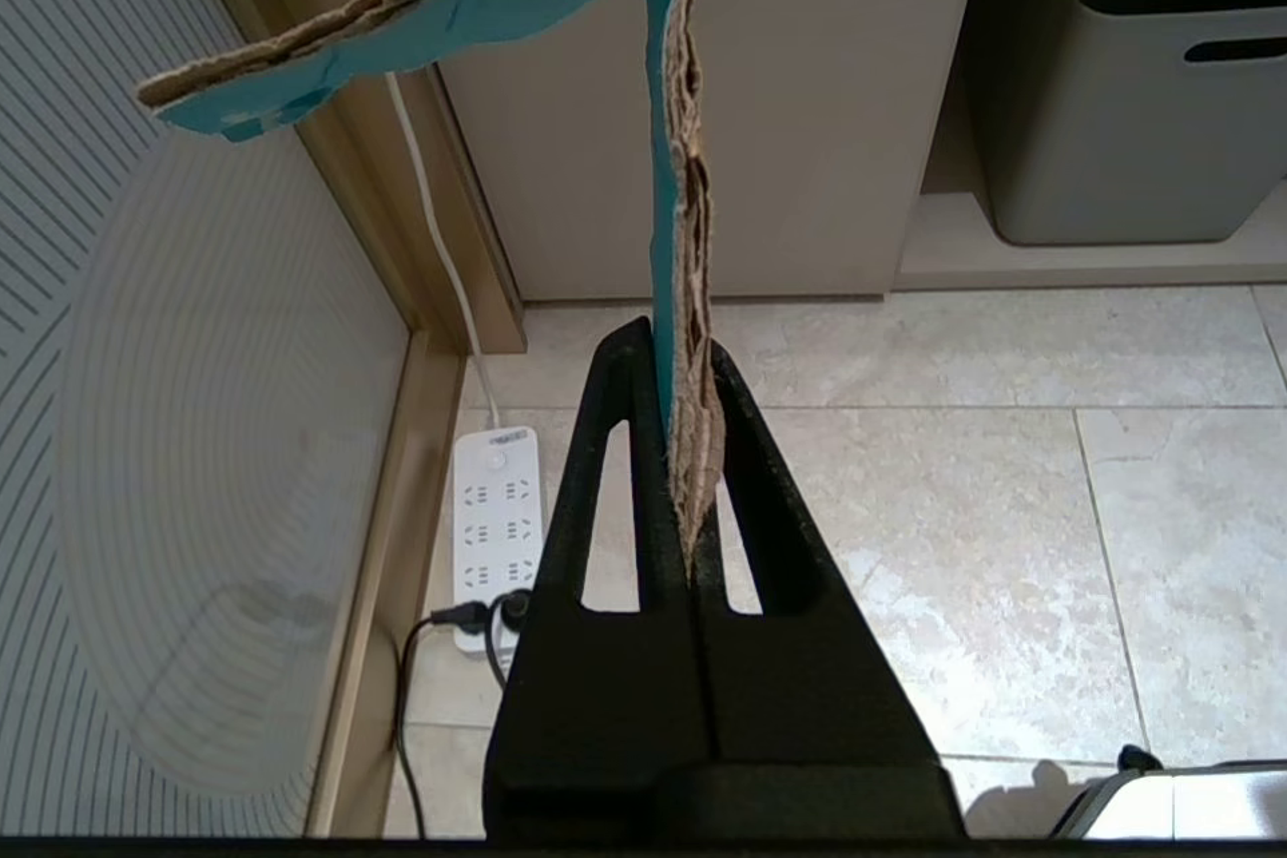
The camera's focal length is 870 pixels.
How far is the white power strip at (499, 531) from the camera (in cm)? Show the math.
True span ≈ 16.8 cm
Endpoints: (499, 429), (499, 594)
Span in the image = 594 - 429 = 165 px
Depth = focal length · true span / span in the image = 870 · 16.8 / 165 = 88.6 cm
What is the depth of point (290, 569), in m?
0.631
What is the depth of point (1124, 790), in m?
0.471
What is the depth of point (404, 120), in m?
0.638
